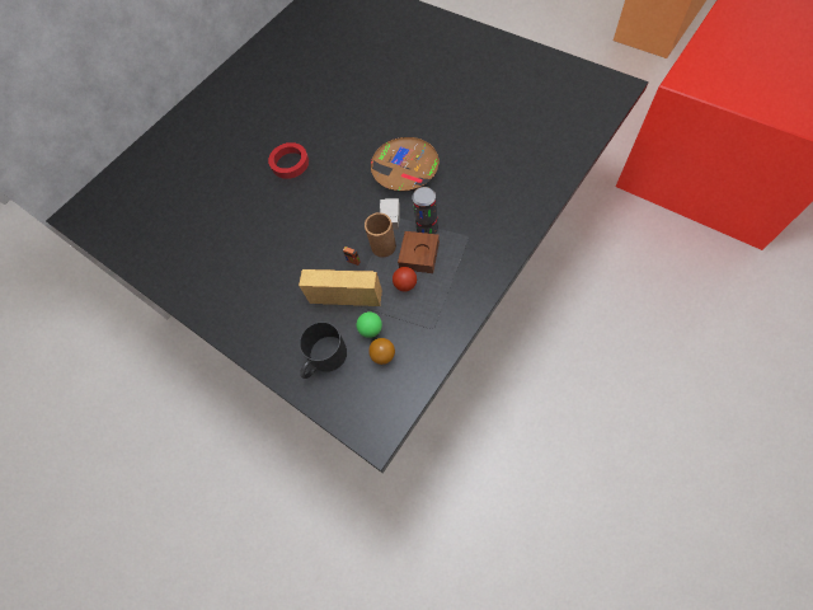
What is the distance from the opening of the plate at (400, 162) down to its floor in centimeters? 1.5 cm.
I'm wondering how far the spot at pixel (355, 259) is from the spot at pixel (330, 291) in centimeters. 12.1 cm.
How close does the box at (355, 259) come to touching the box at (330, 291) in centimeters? 6.6 cm.
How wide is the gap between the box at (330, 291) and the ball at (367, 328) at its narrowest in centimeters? 3.0 cm.
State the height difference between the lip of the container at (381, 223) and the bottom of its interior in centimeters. 9.1 cm.
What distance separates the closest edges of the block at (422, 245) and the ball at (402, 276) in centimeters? 1.1 cm.
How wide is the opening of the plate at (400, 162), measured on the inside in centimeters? 17.8 cm.
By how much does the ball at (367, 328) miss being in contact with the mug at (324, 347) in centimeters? 3.7 cm.
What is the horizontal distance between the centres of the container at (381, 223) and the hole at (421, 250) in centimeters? 10.3 cm.
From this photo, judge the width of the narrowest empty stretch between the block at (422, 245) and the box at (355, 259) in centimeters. 9.8 cm.
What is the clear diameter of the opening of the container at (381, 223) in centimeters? 5.5 cm.
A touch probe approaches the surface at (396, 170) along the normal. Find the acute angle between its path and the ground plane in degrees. 90°.
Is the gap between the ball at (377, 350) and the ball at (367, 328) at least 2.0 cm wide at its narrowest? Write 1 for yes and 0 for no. 0
